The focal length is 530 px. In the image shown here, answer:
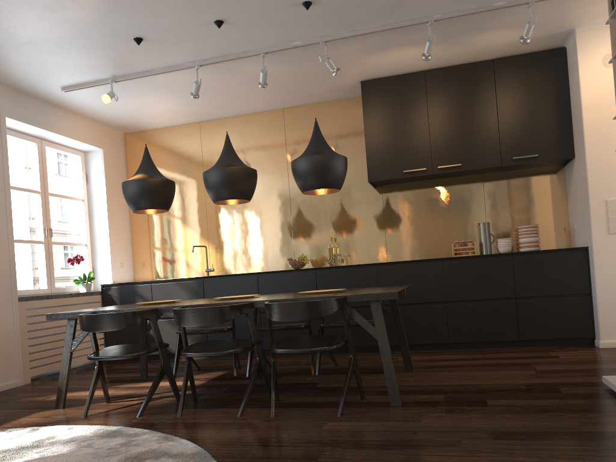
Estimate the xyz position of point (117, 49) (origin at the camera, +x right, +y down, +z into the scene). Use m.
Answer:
(-1.56, -1.49, 4.51)

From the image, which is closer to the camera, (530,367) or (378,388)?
(378,388)

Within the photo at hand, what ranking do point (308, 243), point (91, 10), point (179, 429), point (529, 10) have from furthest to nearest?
point (308, 243), point (529, 10), point (91, 10), point (179, 429)

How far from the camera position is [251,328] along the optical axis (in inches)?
131

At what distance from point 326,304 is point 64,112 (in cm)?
428

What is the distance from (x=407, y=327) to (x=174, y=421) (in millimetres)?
2687

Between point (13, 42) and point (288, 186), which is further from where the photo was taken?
point (288, 186)

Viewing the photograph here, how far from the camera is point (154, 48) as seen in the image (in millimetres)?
4550

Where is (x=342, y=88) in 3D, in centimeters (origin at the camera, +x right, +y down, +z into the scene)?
(36, -152, 583)

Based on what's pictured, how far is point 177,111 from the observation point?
6.19 metres

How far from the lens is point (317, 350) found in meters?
3.03

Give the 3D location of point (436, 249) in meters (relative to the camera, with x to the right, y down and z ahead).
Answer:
(1.40, 0.20, 5.79)

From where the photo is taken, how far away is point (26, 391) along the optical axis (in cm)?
449

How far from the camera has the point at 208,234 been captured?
650cm

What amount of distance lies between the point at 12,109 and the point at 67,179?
48658mm

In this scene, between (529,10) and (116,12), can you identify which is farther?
(529,10)

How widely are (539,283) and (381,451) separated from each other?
3134 mm

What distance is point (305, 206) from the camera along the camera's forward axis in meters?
6.20

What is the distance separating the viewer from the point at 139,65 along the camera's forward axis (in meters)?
4.87

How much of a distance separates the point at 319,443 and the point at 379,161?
3.55m

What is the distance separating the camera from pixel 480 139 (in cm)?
529

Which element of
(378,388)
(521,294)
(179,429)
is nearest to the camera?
(179,429)

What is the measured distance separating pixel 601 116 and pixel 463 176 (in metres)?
1.45
